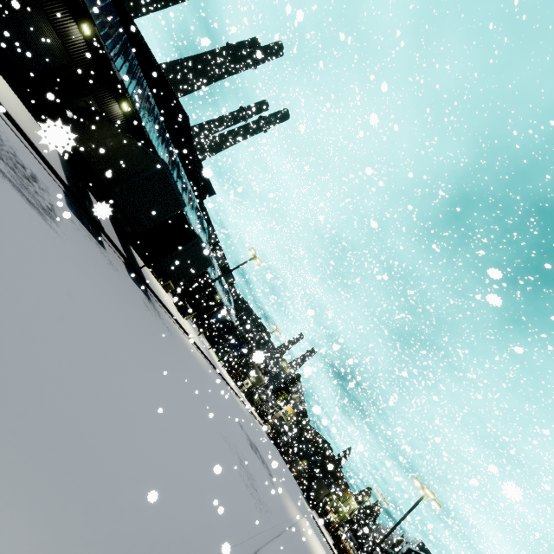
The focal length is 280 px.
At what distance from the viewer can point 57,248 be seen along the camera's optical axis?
7914 millimetres

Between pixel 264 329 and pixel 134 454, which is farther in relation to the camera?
pixel 264 329

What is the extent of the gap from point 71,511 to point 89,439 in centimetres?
123

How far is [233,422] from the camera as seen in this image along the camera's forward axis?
20.5 meters

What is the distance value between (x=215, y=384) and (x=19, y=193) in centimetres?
2031

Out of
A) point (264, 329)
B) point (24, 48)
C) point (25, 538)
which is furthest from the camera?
point (264, 329)

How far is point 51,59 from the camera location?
19.8m

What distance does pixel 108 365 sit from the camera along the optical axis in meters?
6.62

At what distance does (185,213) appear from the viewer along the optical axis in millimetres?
25891

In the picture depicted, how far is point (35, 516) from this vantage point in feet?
9.49

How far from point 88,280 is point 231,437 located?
40.8 feet

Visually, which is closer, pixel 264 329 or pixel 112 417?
pixel 112 417

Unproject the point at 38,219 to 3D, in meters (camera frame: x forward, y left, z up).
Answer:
(7.87, 6.77, 1.63)

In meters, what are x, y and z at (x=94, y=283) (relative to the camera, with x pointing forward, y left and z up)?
(9.24, 6.08, -0.22)

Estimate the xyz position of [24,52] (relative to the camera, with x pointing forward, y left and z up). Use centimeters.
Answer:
(1889, 1721, 1532)

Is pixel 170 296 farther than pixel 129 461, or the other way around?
pixel 170 296

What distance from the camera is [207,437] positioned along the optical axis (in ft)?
36.8

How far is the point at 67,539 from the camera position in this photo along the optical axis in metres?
3.08

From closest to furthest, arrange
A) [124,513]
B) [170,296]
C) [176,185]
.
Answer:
[124,513], [176,185], [170,296]

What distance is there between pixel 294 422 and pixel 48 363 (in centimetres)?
6537

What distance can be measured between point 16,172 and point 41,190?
1.25m

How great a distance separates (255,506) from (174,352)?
811 cm

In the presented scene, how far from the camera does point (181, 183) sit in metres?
26.9
